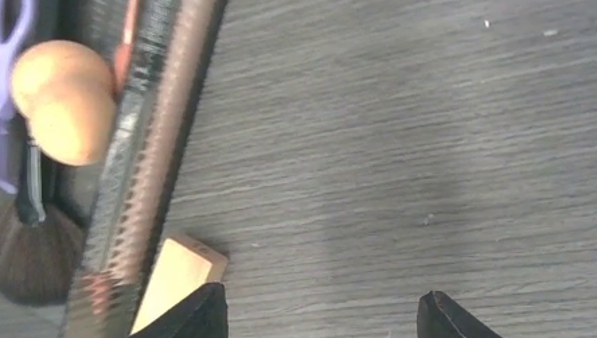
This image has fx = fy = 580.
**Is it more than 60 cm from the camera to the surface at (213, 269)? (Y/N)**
N

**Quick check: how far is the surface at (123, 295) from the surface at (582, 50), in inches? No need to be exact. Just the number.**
8

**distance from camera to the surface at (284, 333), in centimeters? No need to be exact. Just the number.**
23

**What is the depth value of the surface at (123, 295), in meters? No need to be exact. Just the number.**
0.25

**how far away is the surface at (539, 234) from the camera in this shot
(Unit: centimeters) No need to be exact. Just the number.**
20

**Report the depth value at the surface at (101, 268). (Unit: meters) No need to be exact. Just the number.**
0.24

